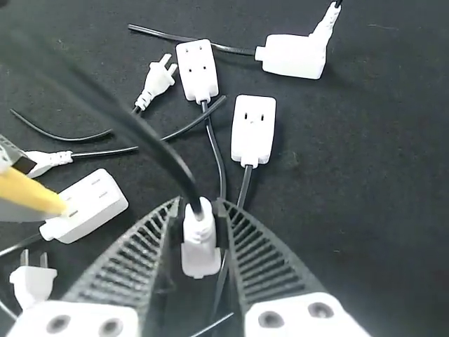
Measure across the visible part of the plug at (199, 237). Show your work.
Physical size ~ 1.2 cm
Edge pixels: (183, 239), (215, 236)
Apparent size = sqrt((215 - 183)**2 + (239 - 236)**2) = 32 px
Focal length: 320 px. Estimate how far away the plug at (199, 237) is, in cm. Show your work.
Distance from the camera = focal length * physical size / apparent size = 320 * 1.2 / 32 = 12.0 cm
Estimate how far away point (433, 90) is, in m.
0.249
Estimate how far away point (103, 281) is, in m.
0.086
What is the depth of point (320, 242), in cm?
20.3
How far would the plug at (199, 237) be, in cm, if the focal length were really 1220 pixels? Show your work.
Distance from the camera = focal length * physical size / apparent size = 1220 * 1.2 / 32 = 45.8 cm
